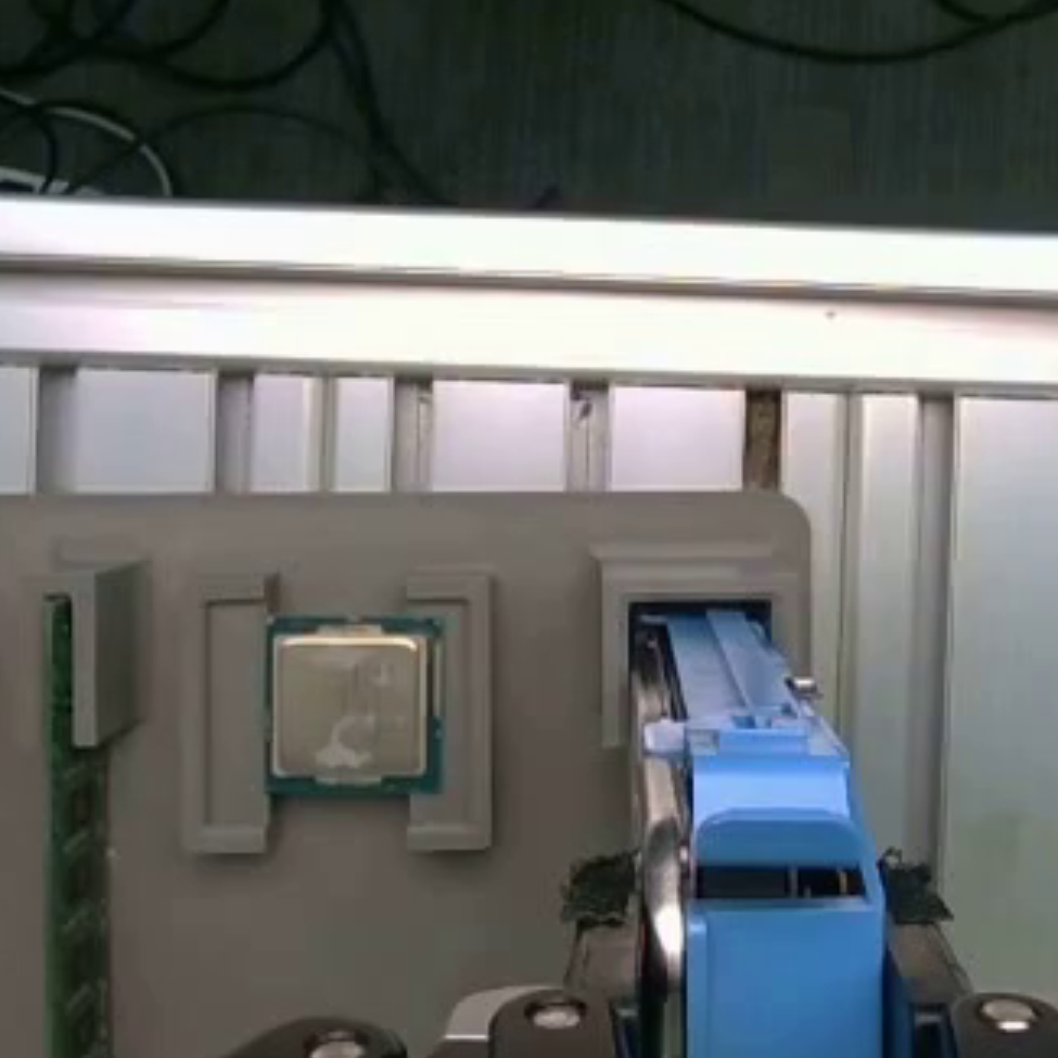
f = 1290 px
How far away does the processor chip at [353, 711] sit from the point where this was shot in millimetres?
270 mm

Determine whether the processor chip at [353, 711] is narrower than 60 mm.
yes

